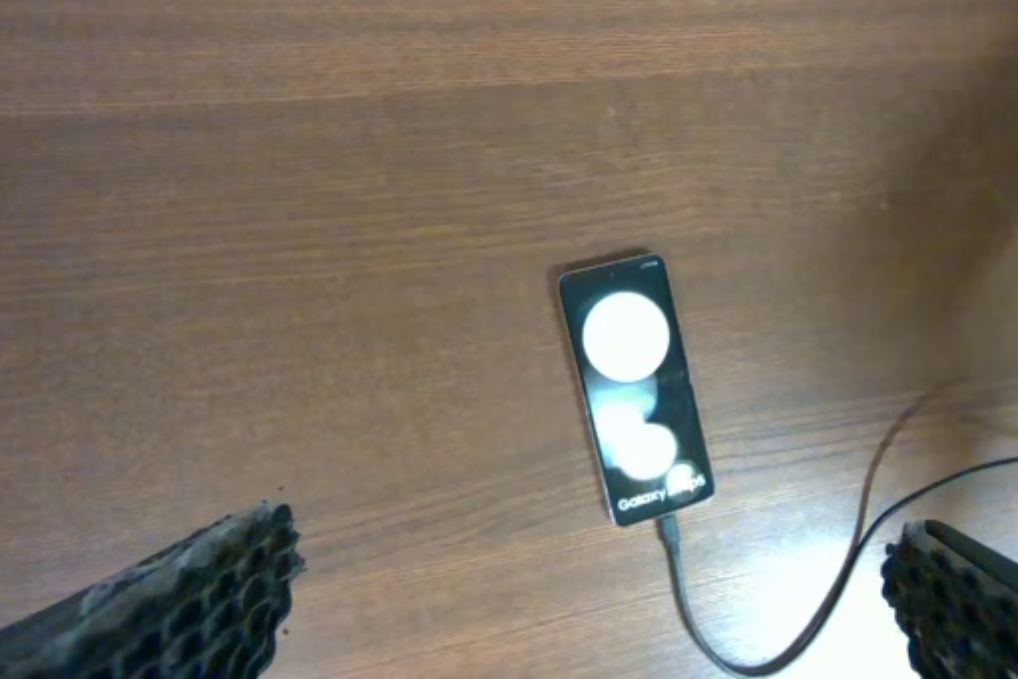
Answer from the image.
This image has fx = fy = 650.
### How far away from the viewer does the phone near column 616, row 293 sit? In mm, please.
The camera is 408 millimetres from the phone near column 616, row 293.

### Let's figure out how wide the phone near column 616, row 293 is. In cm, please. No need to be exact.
The phone near column 616, row 293: about 7 centimetres.

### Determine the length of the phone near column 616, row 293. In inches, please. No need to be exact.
I'd say 6 inches.

